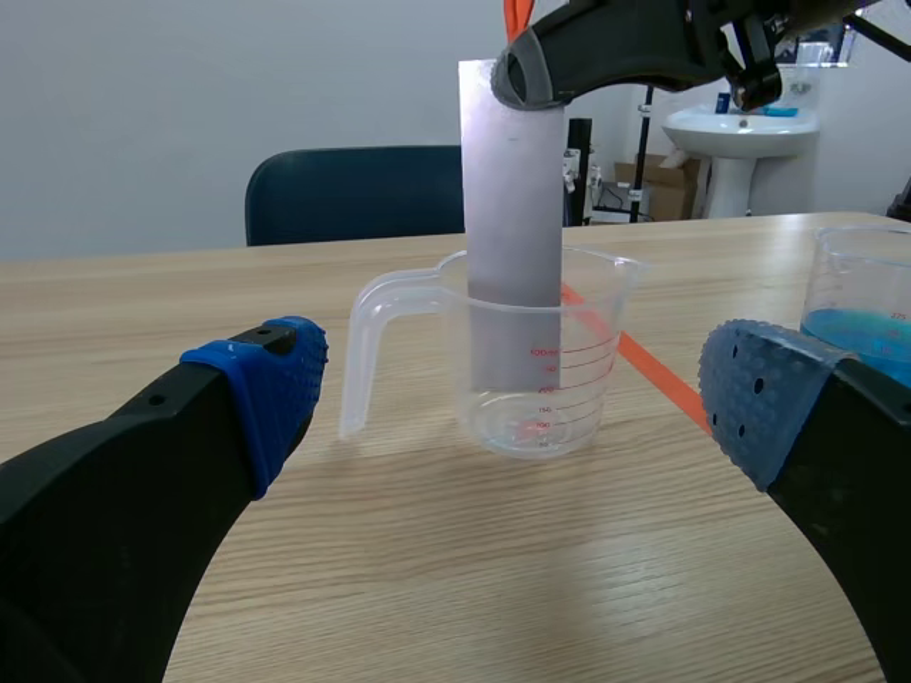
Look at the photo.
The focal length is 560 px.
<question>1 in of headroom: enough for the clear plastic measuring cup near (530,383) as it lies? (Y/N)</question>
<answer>N</answer>
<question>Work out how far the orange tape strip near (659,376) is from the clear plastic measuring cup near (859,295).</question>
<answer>4.6 in</answer>
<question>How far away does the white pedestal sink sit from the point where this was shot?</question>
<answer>68.5 in</answer>
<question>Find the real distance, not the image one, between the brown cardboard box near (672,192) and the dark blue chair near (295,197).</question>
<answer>64.6 in</answer>
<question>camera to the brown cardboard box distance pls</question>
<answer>76.8 in</answer>
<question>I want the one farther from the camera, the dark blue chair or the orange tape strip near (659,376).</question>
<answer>the dark blue chair</answer>
